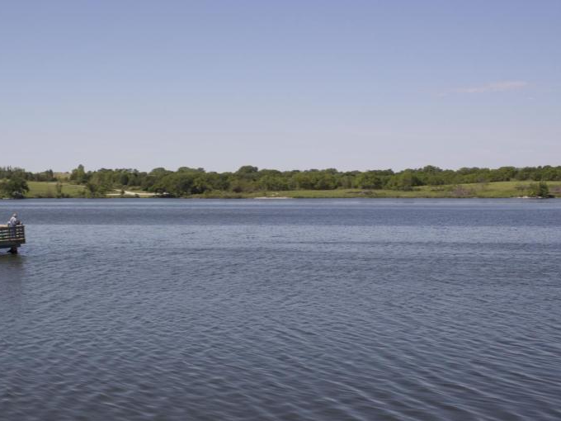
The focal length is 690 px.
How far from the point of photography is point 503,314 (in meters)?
25.8

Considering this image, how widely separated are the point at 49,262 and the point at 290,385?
30.0 metres

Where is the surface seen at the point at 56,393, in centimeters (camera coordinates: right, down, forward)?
(-497, 407, 1483)

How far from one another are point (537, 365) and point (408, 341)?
3.68m

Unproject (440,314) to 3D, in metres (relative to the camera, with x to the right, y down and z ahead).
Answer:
(5.69, 3.73, 25.60)

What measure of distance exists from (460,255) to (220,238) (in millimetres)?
23150

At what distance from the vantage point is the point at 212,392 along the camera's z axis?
602 inches

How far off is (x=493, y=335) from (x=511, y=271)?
18.5 meters

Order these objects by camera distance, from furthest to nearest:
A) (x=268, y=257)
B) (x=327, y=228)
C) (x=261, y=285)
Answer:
(x=327, y=228)
(x=268, y=257)
(x=261, y=285)

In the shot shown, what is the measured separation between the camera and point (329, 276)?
36392 mm

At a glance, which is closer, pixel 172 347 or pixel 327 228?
pixel 172 347

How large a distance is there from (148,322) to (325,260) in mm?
23086

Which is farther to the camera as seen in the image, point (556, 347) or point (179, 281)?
point (179, 281)

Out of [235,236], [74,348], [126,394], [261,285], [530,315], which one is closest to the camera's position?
[126,394]

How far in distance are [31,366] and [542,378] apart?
41.1 ft

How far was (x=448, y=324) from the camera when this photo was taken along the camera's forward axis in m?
23.7

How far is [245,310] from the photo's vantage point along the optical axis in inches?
1001

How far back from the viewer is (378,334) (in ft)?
71.5

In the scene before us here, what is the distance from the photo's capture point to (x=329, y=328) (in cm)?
2261

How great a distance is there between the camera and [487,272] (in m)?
38.7

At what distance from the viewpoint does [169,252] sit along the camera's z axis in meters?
49.5

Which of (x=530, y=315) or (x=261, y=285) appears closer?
(x=530, y=315)

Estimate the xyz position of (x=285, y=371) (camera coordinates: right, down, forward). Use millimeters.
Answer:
(97, 4000, 17162)
